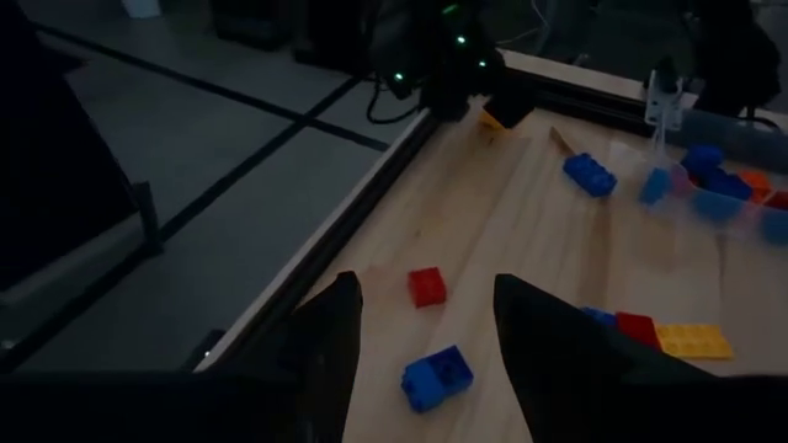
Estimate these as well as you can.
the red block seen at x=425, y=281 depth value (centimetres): 39.8
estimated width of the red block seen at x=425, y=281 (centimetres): 3.3
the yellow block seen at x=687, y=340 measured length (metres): 0.063
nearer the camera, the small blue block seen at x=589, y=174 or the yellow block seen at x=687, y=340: yellow block
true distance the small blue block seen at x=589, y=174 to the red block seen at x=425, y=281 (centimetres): 28.6
